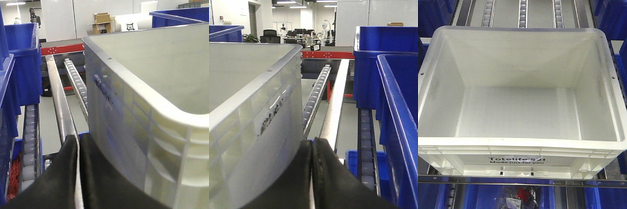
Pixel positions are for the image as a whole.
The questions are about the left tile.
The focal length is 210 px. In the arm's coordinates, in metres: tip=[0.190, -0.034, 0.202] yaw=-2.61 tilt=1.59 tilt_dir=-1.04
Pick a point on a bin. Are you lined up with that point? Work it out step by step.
Bin: pixel (118, 113)
Spot straight below the gripper: (84, 199)
Gap right in the image ~ 0.042 m
Gap up in the image ~ 0.104 m
Image right, in the arm's axes = (cos(yaw), sin(yaw)) = (cos(-2.61), sin(-2.61)) = (-0.862, -0.507)
Image up, in the arm's axes = (-sin(yaw), cos(yaw)) = (0.507, -0.862)
Move = gap right * image right + gap up * image up = 0.042 * (-0.862, -0.507) + 0.104 * (0.507, -0.862) = (0.017, -0.111) m
Goal = tip + move = (0.190, -0.034) + (0.017, -0.111) = (0.207, -0.145) m
Length of the move = sqrt(0.017**2 + (-0.111)**2) = 0.112 m
Lined up (within 0.02 m)? 0.112 >= 0.02, so no
